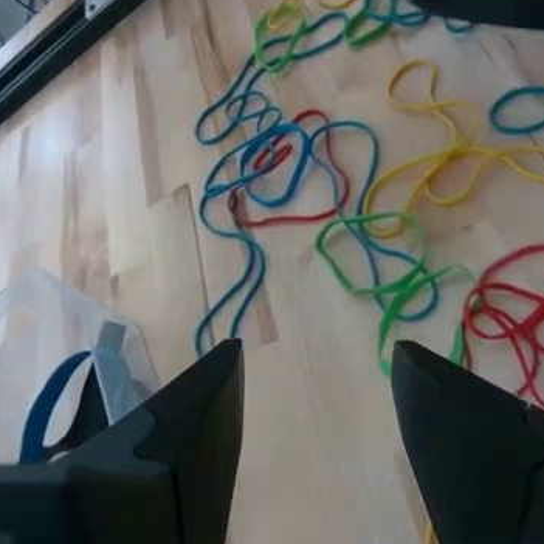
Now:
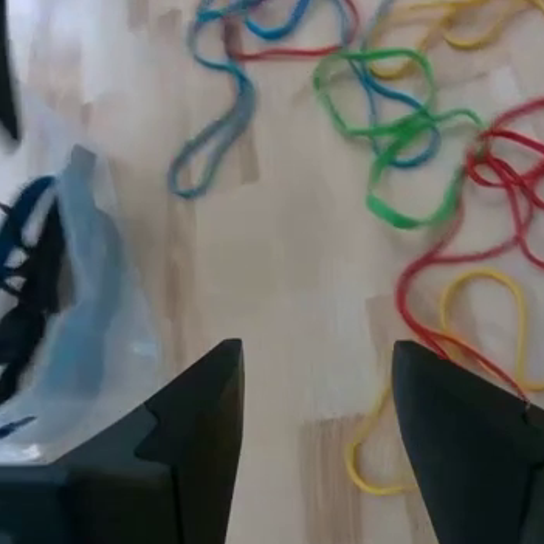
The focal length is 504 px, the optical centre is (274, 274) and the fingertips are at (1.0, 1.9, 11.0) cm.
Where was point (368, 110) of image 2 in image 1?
[369, 269]
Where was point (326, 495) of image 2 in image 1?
out of view
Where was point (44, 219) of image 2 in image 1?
[82, 393]
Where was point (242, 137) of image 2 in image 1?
[257, 297]
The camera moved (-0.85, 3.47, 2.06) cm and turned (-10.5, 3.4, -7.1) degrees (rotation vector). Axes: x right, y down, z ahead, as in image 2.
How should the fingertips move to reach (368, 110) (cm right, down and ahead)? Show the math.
Same point in image 1: (369, 269)
Lens distortion: small
Without the rotation = (369, 269) rotated by (10.5, -3.4, 7.1) degrees = (345, 186)
Disparity in y = 186 - 110 = 76 px
Pixels from centre = 186 - 274 = -88 px
Depth = (focal length * move down - pixels from centre * move ahead) / disparity = (504 * 3.47 - (-88) * 2.06) / 76 = (1748.88 - (-181.28)) / 76 = 1930.16 / 76 = 25.4 cm
Right of the camera = (x - centre x) * depth / focal length = (368 - 274) * 25.4 / 504 = 4.7 cm
Down from the camera = (y - centre y) * depth / focal length = (110 - 274) * 25.4 / 504 = -8.3 cm
From the fingertips = (right, down, depth) - fingertips = (4.7, -8.3, 25.4) - (1.0, 1.9, 11.0) = (3.7, -10.2, 14.4) cm
Would the fingertips close on that exact spot? no
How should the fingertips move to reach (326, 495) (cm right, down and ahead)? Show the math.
Same point in image 1: out of view, so can't triangulate
Depth: about 21.0 cm
Right of the camera = (x - centre x) * depth / focal length = (326 - 274) * 21.0 / 504 = 2.2 cm
Down from the camera = (y - centre y) * depth / focal length = (495 - 274) * 21.0 / 504 = 9.2 cm
From the fingertips = (right, down, depth) - fingertips = (2.2, 9.2, 21.0) - (1.0, 1.9, 11.0) = (1.2, 7.3, 10.0) cm
Would the fingertips close on that exact spot? no
